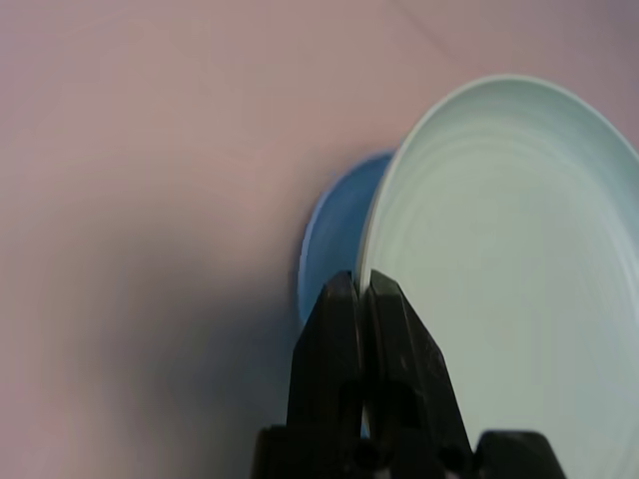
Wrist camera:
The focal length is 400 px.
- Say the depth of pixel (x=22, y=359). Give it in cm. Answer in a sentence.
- The camera sees pixel (x=22, y=359) at a depth of 14.1 cm.
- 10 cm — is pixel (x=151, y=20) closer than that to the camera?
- no
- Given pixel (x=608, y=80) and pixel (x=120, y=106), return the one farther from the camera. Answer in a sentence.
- Between pixel (x=608, y=80) and pixel (x=120, y=106), the object deeper in the scene is pixel (x=608, y=80).
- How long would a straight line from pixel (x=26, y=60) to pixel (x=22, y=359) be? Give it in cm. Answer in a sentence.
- Pixel (x=22, y=359) lies at a distance from pixel (x=26, y=60) of about 13.9 cm.
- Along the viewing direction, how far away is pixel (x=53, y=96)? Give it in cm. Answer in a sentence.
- From where the picture was taken, pixel (x=53, y=96) is about 18.3 cm away.
